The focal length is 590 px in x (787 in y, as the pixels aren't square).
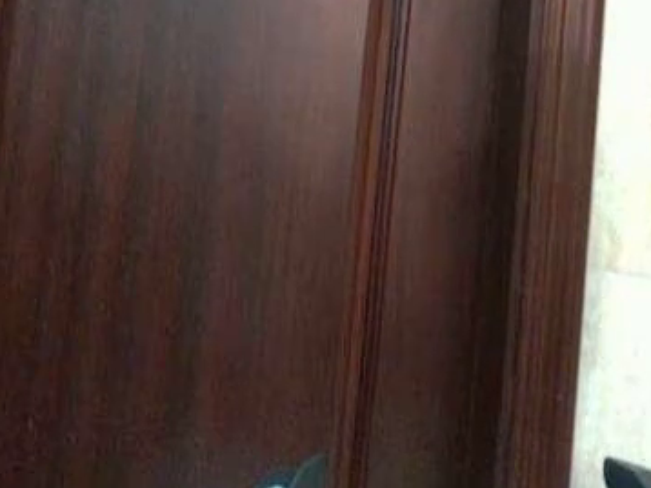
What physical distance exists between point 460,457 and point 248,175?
0.34 m

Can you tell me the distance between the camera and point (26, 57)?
67.7 centimetres

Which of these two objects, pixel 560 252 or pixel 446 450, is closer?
pixel 560 252

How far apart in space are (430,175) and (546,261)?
0.568 feet

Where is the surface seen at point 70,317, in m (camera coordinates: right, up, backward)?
(-0.256, -0.058, -0.666)

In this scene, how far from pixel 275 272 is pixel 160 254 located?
0.393 feet

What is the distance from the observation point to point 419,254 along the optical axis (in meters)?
0.69

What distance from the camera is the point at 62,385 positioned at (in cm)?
66.3

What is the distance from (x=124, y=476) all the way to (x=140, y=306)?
0.439ft

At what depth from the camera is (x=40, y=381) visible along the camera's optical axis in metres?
0.66

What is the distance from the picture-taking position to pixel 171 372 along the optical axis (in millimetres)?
670

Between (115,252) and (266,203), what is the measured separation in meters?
0.16

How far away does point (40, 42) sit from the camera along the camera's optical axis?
0.68 metres

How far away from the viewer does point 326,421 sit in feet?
2.22

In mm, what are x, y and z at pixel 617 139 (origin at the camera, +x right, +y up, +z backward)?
(320, 88, -607)

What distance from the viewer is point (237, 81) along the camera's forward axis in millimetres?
691

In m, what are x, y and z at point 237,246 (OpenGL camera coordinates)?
(-0.091, -0.003, -0.681)

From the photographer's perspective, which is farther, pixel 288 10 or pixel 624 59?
pixel 288 10

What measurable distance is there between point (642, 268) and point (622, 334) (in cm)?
6.0

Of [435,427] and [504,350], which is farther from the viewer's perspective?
[435,427]

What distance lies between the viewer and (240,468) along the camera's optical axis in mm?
669
